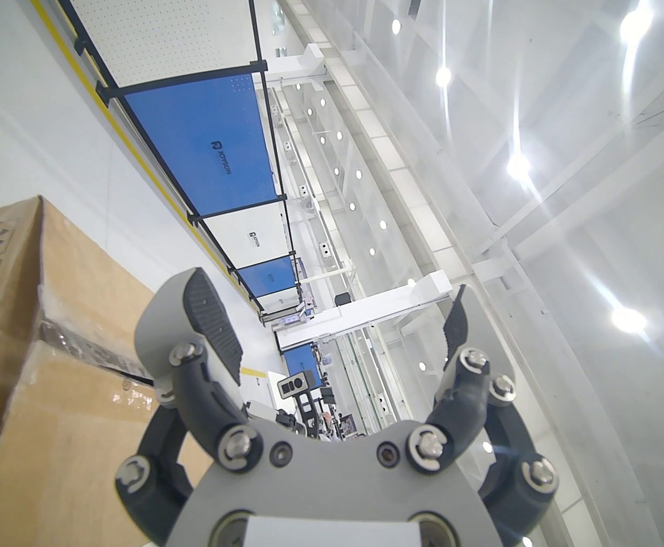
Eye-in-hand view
**Question:** What's the camera depth reading for the surface at (267, 133)? Answer in meters.
**Answer:** 2.34 m

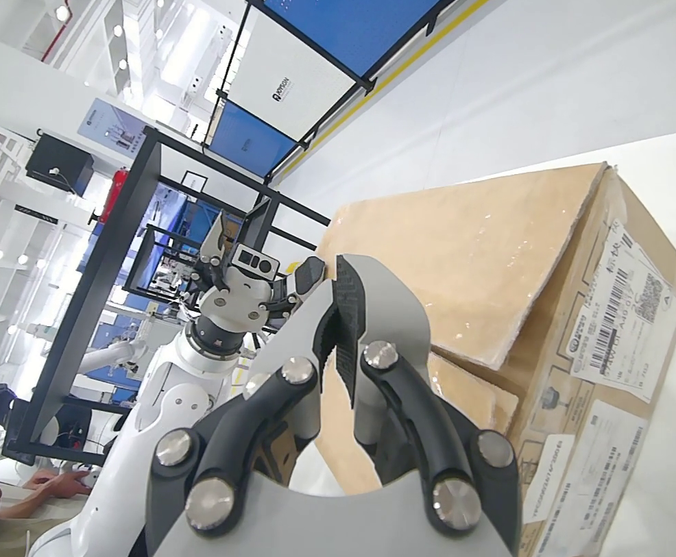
**Question:** What's the camera depth reading for the surface at (649, 270)? Answer in meters.
**Answer:** 0.19 m

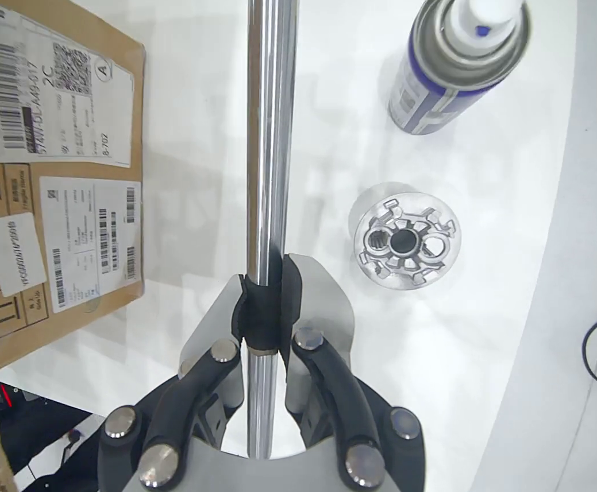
**Question:** What's the camera depth reading for the surface at (212, 215)? Answer in meters.
**Answer:** 0.26 m

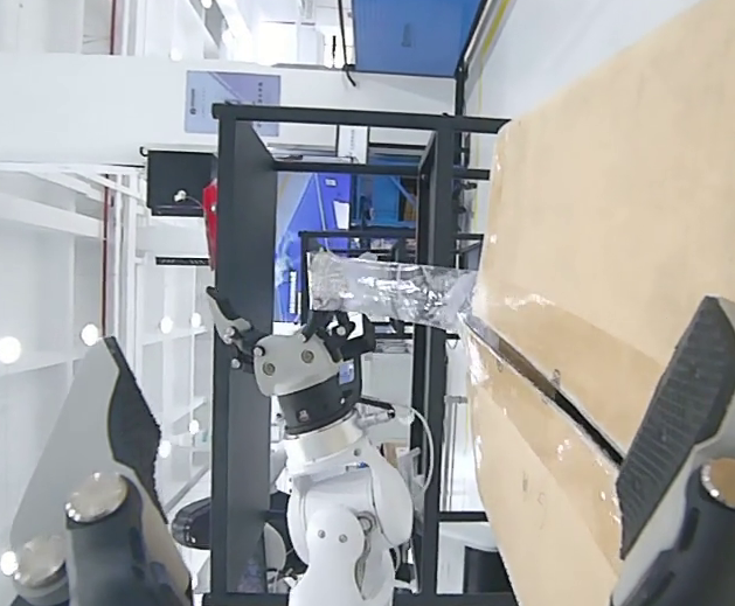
**Question:** What's the camera depth reading for the surface at (250, 301)? Answer in meters.
**Answer:** 0.95 m

